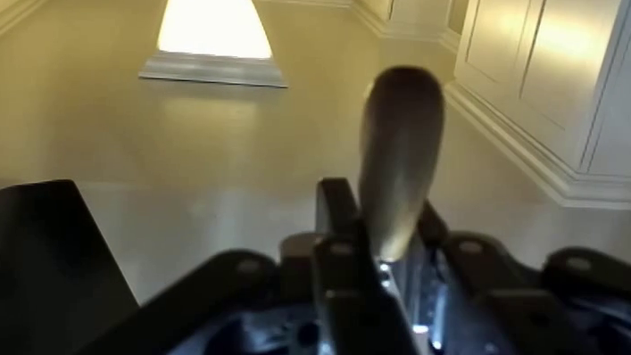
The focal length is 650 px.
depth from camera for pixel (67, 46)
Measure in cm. 259.0
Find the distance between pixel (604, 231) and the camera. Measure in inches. 63.3
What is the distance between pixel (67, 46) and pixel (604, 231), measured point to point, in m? 2.062
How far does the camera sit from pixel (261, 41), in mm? 2714
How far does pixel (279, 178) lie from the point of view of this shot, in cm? 164.8
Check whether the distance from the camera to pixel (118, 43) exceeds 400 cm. no
